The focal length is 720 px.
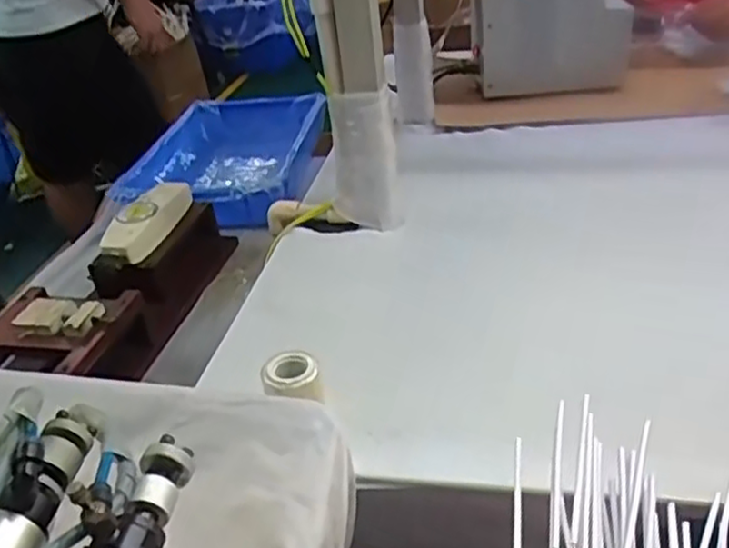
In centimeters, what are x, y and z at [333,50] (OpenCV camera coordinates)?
(-3.4, -24.5, 79.2)

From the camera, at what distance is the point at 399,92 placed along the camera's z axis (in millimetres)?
1185

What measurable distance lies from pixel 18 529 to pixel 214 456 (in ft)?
0.630

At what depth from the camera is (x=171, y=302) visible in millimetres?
972

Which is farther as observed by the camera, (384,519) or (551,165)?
(551,165)

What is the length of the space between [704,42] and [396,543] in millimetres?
1132

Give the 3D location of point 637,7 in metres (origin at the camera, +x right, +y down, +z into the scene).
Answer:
(0.474, -0.463, 1.253)

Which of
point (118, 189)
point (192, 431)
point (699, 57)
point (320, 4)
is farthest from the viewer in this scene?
point (699, 57)

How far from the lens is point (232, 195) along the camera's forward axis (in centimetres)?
111.4

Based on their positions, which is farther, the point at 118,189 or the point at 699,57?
the point at 699,57

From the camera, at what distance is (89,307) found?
0.815m

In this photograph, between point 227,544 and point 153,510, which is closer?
point 153,510

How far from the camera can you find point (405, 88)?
1.166 metres

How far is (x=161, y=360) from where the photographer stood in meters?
0.926

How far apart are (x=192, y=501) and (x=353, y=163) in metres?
0.468

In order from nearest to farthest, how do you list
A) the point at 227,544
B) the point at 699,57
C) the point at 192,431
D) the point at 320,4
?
the point at 227,544, the point at 192,431, the point at 320,4, the point at 699,57

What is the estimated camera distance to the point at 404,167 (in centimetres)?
93.7

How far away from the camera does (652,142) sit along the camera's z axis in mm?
1045

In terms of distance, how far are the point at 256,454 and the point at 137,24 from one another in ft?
4.230

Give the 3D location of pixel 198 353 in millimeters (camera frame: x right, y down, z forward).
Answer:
(-215, 102, 938)

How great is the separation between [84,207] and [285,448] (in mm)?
1377

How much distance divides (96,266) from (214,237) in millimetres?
223

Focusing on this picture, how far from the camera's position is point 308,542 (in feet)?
1.489
